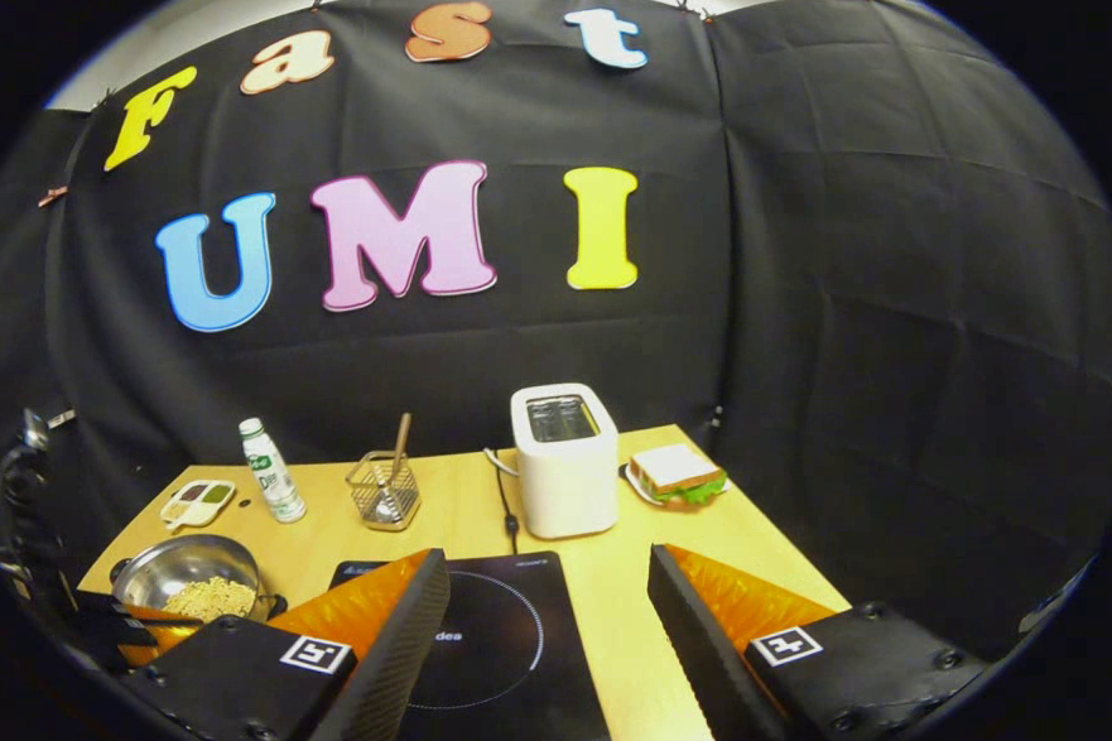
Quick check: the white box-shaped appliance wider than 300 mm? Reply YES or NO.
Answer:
NO
